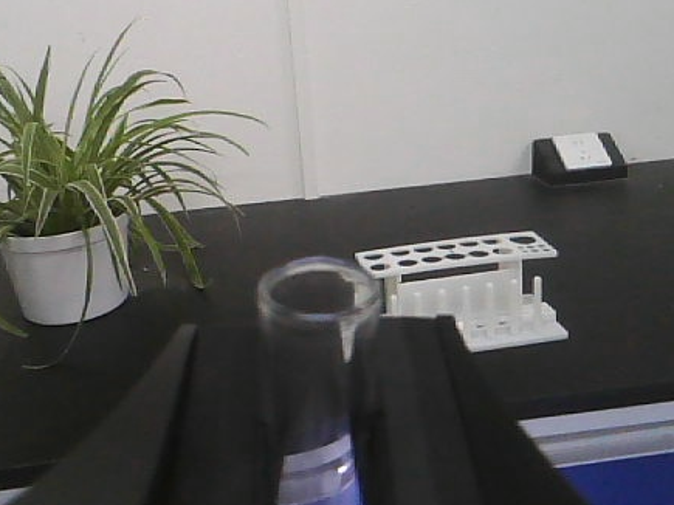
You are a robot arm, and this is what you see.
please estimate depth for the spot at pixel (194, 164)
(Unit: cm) Roughly 137.9 cm.
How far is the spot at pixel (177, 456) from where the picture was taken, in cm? Roughly 8.7 cm.
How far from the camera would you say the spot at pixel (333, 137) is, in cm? Roughly 140.3 cm.
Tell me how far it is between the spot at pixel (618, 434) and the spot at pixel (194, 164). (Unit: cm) Roughly 84.9 cm.
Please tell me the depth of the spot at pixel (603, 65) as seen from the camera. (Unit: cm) Roughly 142.5 cm.
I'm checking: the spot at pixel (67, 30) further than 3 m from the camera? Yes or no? No.
